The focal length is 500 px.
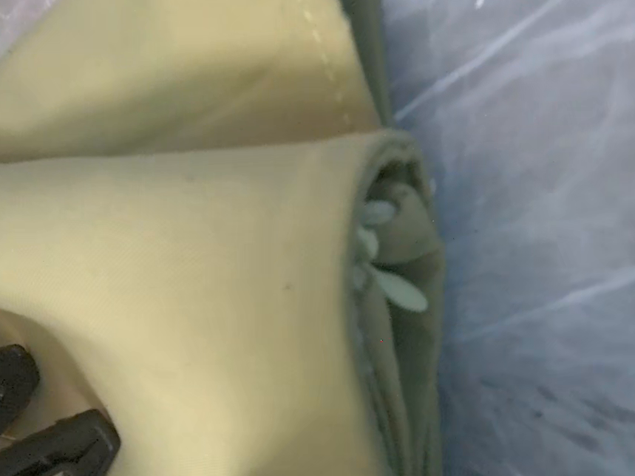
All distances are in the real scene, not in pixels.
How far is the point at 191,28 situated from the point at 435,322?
0.070 meters

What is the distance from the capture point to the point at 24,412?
171mm

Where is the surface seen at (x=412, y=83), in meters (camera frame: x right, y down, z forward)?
(0.017, -0.024, 0.089)

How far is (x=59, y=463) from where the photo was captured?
0.124m

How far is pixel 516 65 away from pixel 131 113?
82 millimetres

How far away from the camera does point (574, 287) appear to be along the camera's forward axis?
0.076 m

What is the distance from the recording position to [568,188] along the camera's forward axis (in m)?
0.076

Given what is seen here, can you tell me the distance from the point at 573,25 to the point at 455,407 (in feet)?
0.198

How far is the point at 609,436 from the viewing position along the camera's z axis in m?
0.074

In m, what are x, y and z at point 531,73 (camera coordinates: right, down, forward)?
(0.033, -0.023, 0.078)

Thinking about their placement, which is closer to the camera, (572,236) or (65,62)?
(572,236)

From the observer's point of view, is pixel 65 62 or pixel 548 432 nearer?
pixel 548 432

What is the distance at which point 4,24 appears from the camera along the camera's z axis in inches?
6.78

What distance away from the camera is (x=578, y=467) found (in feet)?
0.251

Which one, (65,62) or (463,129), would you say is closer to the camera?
(463,129)

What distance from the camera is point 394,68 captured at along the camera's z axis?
9.1 cm

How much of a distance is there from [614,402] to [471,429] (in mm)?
24

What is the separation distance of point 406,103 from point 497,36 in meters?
0.017

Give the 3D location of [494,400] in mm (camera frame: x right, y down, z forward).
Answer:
(31, 27, 84)

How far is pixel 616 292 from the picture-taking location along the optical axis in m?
0.073

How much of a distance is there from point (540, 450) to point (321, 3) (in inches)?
3.11
